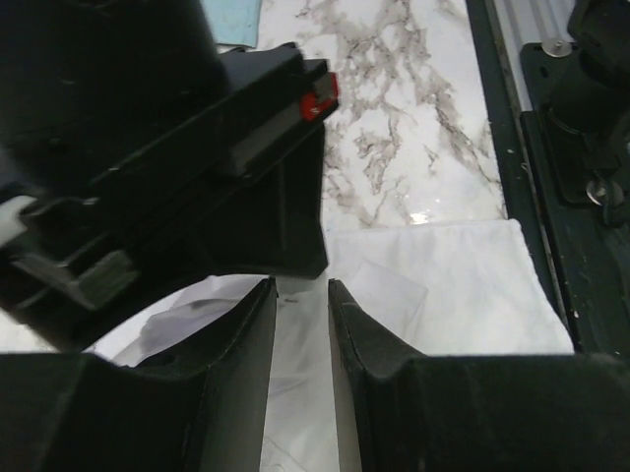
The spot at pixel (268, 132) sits 9.7 cm from the camera.
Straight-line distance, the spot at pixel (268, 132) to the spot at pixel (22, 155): 5.3 cm.
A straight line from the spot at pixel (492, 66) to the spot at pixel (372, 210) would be 22.8 cm long.
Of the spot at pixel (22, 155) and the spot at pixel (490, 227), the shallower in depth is the spot at pixel (22, 155).
